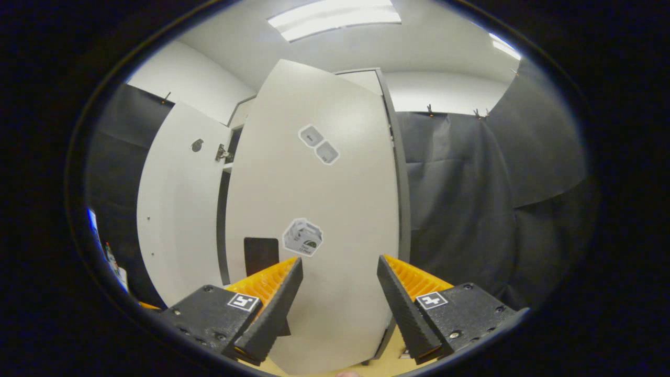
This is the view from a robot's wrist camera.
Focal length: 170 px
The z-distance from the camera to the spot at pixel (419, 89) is 102.6 centimeters.
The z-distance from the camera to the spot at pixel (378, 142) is 29.0 centimeters.
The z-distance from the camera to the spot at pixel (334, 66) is 135.2 centimeters.
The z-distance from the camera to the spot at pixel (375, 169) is 27.7 centimeters.
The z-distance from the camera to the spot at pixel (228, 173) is 46.0 centimeters.
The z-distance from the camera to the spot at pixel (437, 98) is 95.3 centimeters.
